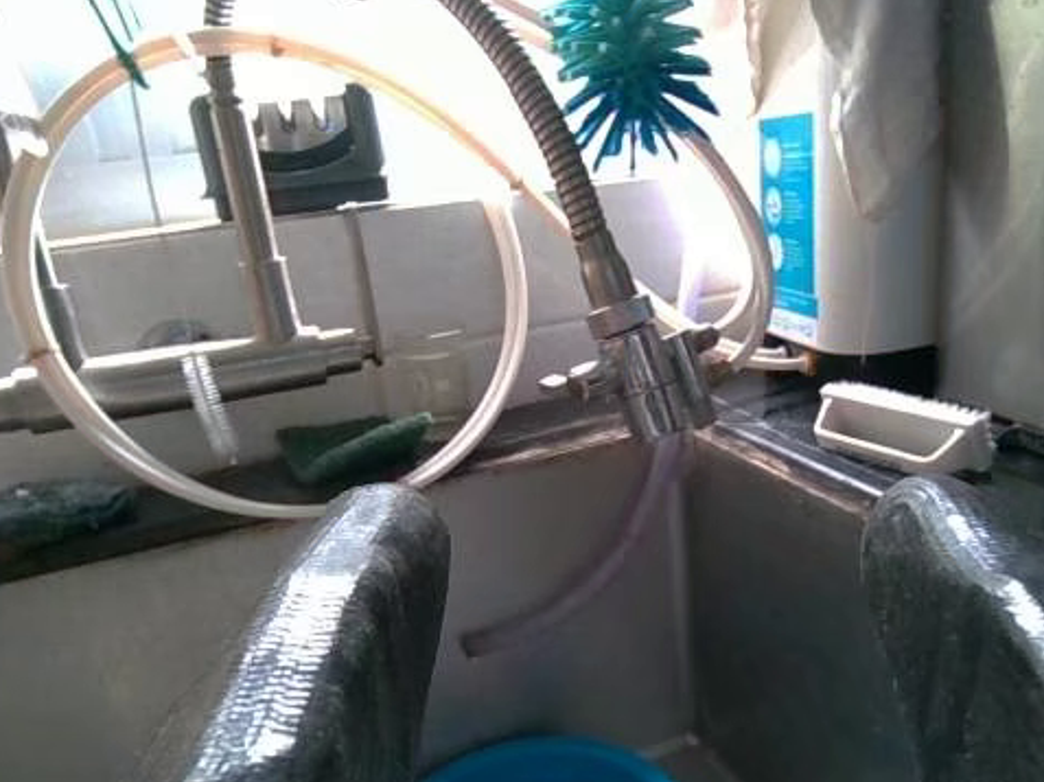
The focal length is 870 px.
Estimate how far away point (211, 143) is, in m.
0.40
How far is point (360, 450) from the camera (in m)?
0.41
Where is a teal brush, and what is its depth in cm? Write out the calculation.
Location: (620, 42)
Edges: (563, 66), (699, 39)
Span in pixels = √((699 − 563)² + (66 − 39)²) = 139 px
Actual span ≈ 5.0 cm
Distance = focal length × actual span / span in pixels = 870 × 5.0 / 139 = 31.3 cm
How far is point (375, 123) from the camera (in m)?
0.44
